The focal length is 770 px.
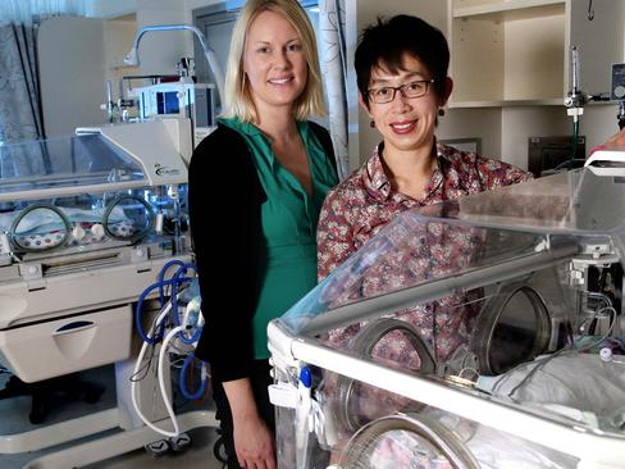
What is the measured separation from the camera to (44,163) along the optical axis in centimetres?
270

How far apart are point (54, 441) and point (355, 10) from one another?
5.73 feet

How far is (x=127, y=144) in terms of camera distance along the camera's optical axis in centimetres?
267

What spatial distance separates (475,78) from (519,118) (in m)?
0.30

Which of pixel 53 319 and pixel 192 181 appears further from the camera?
pixel 53 319

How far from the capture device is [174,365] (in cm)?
305

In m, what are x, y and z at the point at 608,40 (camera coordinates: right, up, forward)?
(0.97, 0.64, 2.51)

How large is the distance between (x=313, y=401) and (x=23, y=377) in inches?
68.0

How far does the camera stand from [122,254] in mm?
2571

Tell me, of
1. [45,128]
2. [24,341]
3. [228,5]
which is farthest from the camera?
[45,128]

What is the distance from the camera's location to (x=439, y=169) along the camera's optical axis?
4.40 ft

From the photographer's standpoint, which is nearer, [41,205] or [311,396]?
[311,396]

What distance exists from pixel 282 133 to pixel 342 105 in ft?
3.33

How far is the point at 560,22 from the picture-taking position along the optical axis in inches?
112

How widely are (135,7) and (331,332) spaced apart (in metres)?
3.83

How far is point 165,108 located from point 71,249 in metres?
0.88

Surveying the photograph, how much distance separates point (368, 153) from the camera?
8.54 ft

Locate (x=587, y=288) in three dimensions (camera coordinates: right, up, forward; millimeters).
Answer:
(419, -83, 1167)

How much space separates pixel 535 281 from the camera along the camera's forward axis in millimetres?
1130

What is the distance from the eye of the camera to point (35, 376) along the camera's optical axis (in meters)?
2.40

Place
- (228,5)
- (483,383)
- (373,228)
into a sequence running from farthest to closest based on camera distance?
1. (228,5)
2. (373,228)
3. (483,383)

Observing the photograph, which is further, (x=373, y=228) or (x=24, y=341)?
(x=24, y=341)

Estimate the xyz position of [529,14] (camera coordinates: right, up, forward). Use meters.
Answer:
(0.81, 0.81, 2.84)
